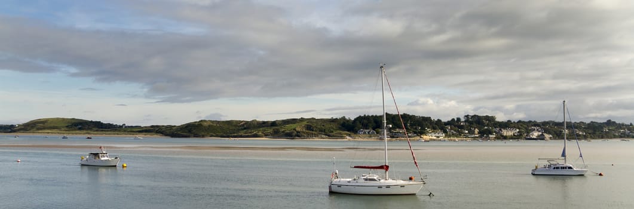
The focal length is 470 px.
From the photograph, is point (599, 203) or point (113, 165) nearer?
point (599, 203)

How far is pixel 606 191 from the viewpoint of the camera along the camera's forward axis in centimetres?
5159

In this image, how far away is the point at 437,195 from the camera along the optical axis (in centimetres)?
4703

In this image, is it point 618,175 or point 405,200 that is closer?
point 405,200

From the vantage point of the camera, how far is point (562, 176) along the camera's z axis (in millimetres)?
65312

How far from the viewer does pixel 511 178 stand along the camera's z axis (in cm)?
6278

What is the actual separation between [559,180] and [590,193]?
437 inches

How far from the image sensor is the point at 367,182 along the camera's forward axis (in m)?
45.2

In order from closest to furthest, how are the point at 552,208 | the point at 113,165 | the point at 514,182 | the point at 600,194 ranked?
the point at 552,208
the point at 600,194
the point at 514,182
the point at 113,165

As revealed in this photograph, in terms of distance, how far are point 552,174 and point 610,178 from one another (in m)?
7.60

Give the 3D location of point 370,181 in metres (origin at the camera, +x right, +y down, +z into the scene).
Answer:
(5.20, 7.49, 45.22)

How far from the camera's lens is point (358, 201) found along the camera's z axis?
43.7 metres

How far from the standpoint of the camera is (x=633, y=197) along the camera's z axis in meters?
47.1

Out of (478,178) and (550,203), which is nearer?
(550,203)

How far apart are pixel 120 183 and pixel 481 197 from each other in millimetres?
41601

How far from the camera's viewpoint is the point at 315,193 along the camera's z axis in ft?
158

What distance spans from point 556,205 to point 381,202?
1602cm

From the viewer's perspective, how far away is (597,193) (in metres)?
49.8

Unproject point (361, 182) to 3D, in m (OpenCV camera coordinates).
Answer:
(4.36, 7.58, 45.41)

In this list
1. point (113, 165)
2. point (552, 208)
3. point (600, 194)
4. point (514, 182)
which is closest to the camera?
point (552, 208)

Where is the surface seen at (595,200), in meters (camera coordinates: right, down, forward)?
(27.02, 9.37, 45.34)

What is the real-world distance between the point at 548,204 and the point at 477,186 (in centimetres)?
1151

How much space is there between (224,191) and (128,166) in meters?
35.8
